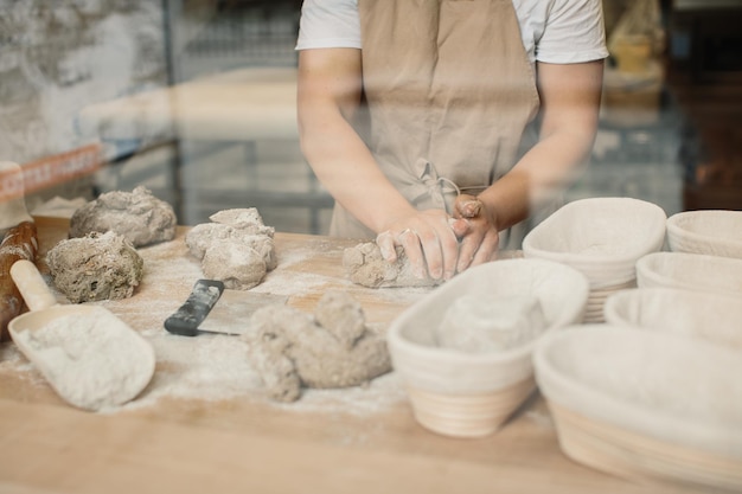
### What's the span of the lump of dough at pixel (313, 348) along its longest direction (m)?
0.173 m.

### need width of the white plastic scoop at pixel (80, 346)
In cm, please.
12.1 cm.

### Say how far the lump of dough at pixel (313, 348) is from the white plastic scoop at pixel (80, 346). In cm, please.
32.8 cm.

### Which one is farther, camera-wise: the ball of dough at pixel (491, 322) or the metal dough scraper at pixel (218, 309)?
The metal dough scraper.

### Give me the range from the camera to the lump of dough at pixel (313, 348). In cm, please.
147.6 cm.

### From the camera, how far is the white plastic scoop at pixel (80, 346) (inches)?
61.9 in.

